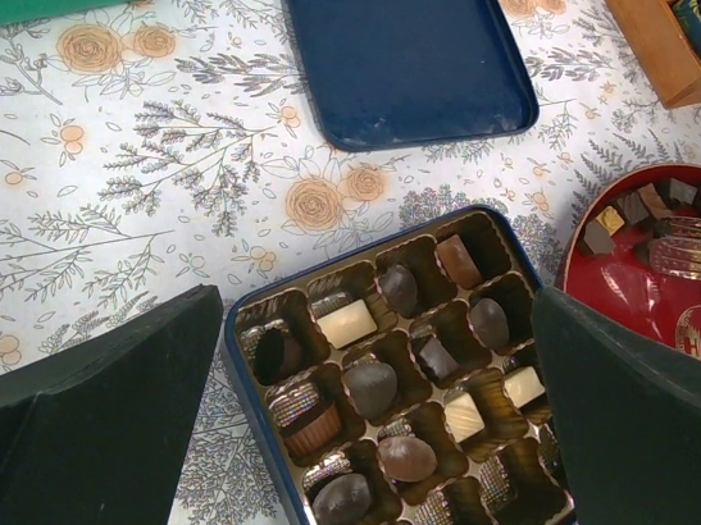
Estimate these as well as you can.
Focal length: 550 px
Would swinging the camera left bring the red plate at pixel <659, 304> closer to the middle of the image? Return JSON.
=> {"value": "no"}
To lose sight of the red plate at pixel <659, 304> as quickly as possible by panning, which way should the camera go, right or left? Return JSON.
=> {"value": "left"}
